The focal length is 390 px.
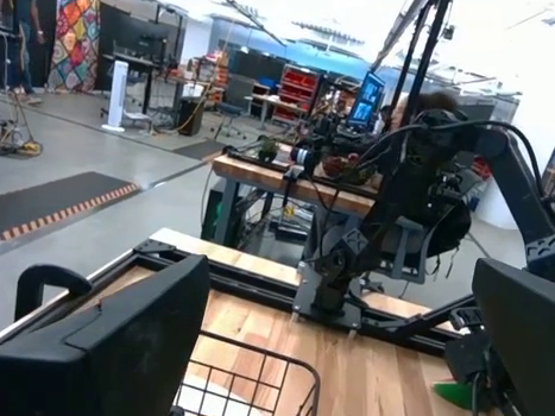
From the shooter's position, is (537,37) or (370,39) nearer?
(537,37)

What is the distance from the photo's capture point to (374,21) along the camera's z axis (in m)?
4.63

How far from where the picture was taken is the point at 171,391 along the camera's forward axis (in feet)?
0.28

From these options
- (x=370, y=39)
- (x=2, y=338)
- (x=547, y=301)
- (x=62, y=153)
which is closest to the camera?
(x=547, y=301)

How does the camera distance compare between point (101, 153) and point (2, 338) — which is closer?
point (2, 338)

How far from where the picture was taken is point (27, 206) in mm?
2768

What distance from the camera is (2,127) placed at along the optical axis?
3829mm

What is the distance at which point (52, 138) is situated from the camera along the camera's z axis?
4334 millimetres

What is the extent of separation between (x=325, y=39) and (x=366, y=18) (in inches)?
22.84

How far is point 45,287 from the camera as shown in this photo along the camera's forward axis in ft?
1.98

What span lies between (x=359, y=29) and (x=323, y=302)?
4.80 metres

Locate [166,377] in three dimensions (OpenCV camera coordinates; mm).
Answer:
(-23, 36, 83)

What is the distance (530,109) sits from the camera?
409.9 centimetres

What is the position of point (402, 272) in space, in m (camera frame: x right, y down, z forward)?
(0.221, 0.114, 0.661)

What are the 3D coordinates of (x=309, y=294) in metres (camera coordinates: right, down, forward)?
(0.062, 0.162, 0.724)

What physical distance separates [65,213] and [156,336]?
307.2cm

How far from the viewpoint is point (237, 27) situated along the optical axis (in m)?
5.25

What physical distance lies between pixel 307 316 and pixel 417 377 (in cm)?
20.6

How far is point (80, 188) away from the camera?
3.25 metres

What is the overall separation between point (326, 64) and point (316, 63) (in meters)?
0.13

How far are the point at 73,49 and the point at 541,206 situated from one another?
6336 mm

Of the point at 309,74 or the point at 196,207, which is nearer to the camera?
the point at 196,207

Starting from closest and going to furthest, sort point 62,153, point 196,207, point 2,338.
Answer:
point 2,338
point 196,207
point 62,153
